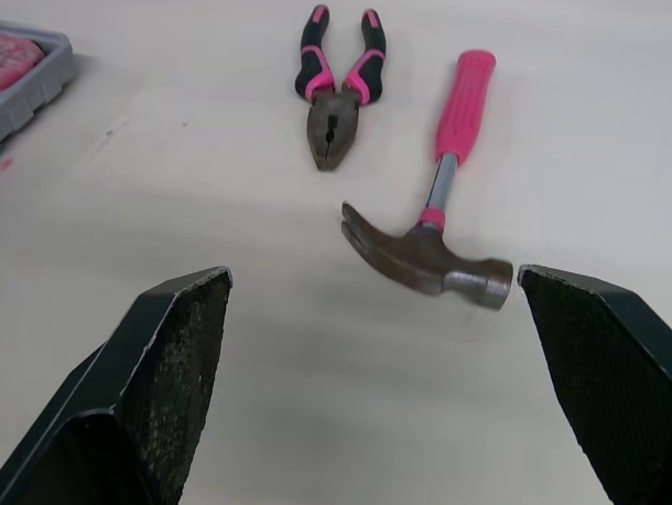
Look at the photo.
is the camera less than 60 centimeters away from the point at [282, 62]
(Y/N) Y
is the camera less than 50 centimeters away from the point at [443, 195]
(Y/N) Y
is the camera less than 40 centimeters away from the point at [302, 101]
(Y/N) Y
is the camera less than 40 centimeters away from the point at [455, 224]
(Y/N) Y
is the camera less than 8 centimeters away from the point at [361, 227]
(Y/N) N
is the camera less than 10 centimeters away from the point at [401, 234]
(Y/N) N
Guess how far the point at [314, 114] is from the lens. 23.3 centimeters
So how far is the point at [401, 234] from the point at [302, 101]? 11.0 centimeters
